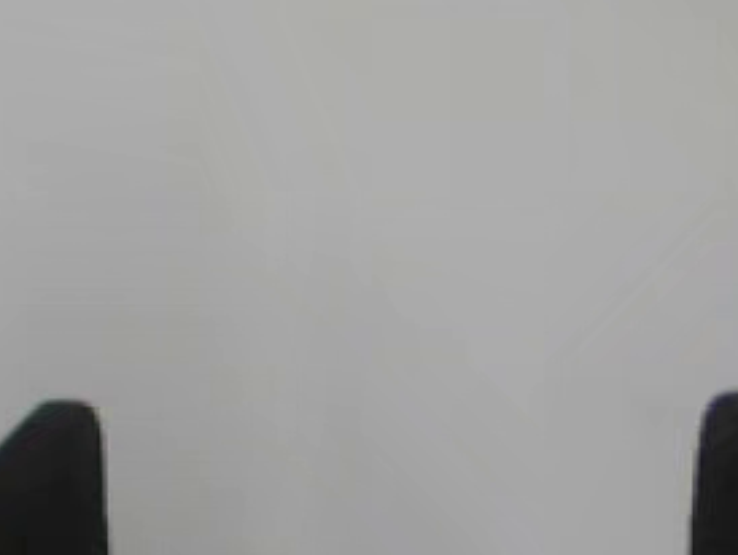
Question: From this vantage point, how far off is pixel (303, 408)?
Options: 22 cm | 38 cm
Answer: 38 cm

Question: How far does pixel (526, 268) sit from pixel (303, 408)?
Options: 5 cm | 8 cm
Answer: 8 cm

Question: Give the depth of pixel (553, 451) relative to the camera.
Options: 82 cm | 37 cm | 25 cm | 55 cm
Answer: 37 cm

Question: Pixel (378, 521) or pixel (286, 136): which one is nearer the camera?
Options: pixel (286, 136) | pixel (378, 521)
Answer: pixel (378, 521)

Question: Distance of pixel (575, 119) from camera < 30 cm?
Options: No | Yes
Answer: No

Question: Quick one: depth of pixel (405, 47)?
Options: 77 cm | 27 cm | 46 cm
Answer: 46 cm

